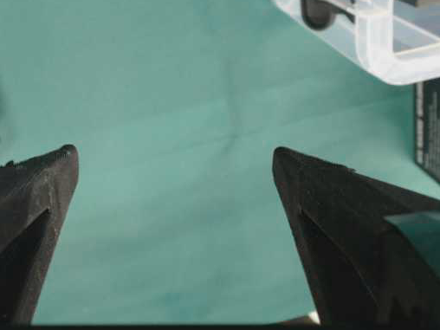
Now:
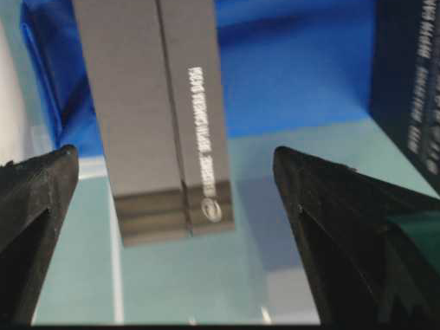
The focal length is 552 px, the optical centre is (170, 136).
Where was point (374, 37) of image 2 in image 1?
out of view
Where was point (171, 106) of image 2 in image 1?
out of view
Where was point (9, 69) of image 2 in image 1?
out of view
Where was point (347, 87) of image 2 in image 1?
out of view
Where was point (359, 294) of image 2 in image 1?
on the gripper
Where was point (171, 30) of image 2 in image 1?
out of view
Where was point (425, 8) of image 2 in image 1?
out of view
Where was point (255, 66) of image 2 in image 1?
out of view
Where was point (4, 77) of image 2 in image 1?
out of view
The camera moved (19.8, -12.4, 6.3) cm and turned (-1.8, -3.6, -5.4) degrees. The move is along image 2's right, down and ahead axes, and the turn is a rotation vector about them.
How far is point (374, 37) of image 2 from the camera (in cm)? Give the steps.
In image 1: out of view, so can't triangulate
Depth by eye ≈ 31.4 cm
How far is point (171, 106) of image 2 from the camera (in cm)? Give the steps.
In image 1: out of view, so can't triangulate
Depth by eye ≈ 22.4 cm
